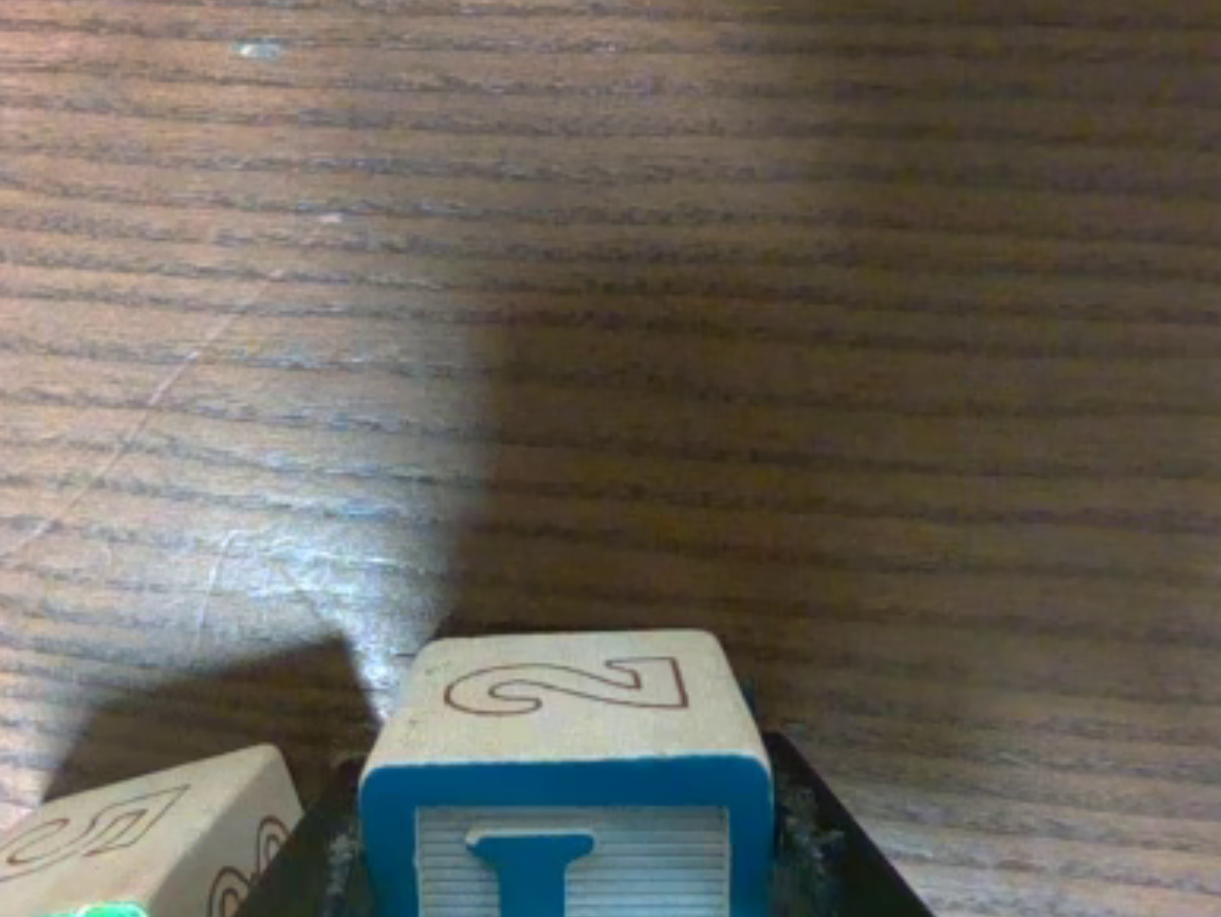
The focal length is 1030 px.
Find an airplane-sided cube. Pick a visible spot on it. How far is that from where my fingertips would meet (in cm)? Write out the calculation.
Where the fingertips would meet: pixel (539, 850), depth: about 9.5 cm
Airplane-sided cube: pixel (569, 810), depth: about 7.5 cm
Ahead = object depth - fingertip depth = 7.5 - 9.5 = -2.0 cm
Right of the fingertips: about 0.2 cm
Down from the fingertips: about -1.0 cm
Straight-line distance = sqrt(ahead^2 + right^2 + down^2) = sqrt((-2.0)^2 + 0.2^2 + (-1.0)^2) = 2.2 cm
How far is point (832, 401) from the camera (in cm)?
9.8
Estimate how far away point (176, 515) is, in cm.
10.6
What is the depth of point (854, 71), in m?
0.094
